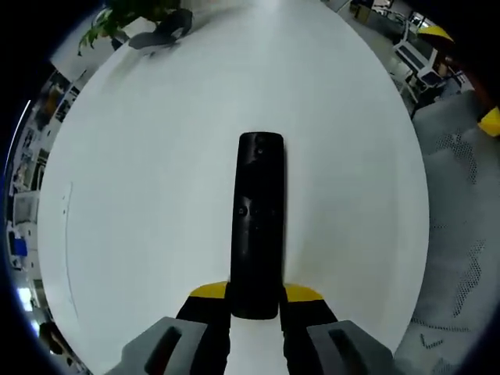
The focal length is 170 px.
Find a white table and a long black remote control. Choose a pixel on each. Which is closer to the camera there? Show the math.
White table: at (156, 195), depth ≈ 14.7 cm
Long black remote control: at (256, 223), depth ≈ 11.3 cm
Compare the depths: 11.3 < 14.7
Answer: long black remote control
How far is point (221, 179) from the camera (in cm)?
14.6
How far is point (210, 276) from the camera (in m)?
0.132
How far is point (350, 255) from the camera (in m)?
0.129
